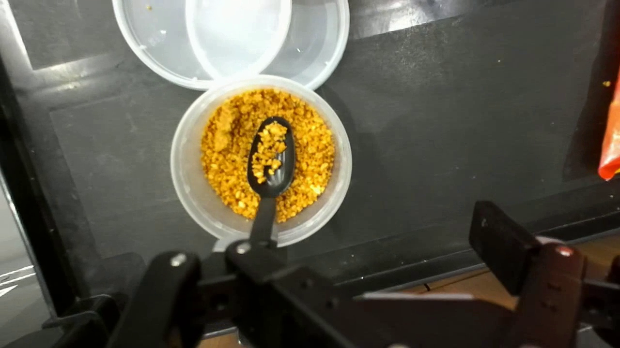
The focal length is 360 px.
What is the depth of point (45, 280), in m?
0.269
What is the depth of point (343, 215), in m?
0.297
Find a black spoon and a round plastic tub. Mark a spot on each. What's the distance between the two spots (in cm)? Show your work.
Black spoon: pixel (274, 186), depth ~ 25.4 cm
Round plastic tub: pixel (226, 225), depth ~ 24.9 cm
Difference in the image plane ~ 4.2 cm
Depth difference = 25.4 - 24.9 = 0.5 cm
Total distance = sqrt(difference in the image plane**2 + depth difference**2) = sqrt(4.2**2 + 0.5**2) = 4.2 cm
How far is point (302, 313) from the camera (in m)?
0.081
